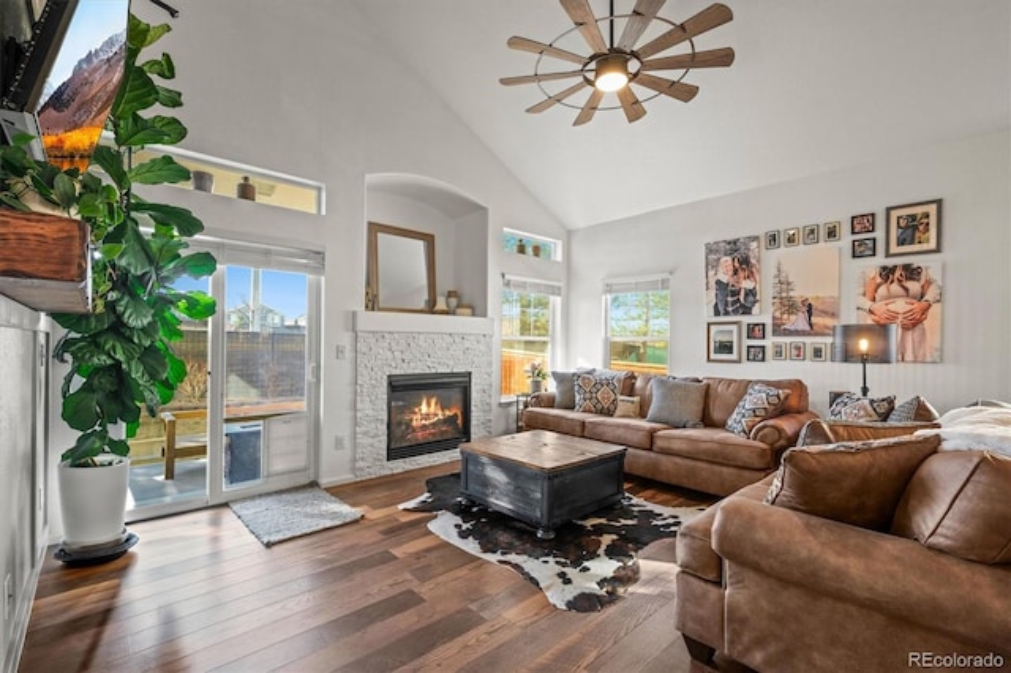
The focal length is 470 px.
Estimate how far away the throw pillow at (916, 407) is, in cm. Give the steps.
Edge pixels: (888, 418), (939, 416)
Physical size ≈ 32.6 cm
Size in the image = sqrt((939 - 888)^2 + (418 - 416)^2) = 51 px
Distance from the camera = focal length * physical size / size in the image = 470 * 32.6 / 51 = 300.4 cm
